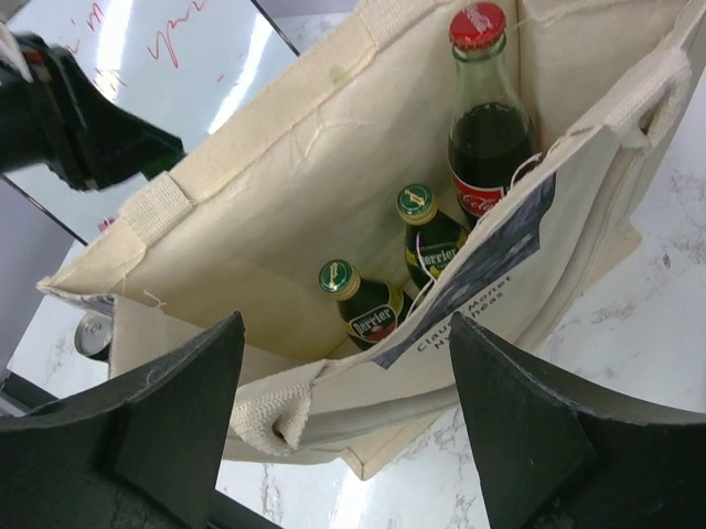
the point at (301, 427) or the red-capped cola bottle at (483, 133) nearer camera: point at (301, 427)
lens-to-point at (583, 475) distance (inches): 2.6
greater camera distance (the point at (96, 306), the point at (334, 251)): point at (334, 251)
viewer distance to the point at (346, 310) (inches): 13.3
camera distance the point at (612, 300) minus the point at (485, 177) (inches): 4.1
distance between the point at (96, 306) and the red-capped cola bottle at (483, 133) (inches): 10.1
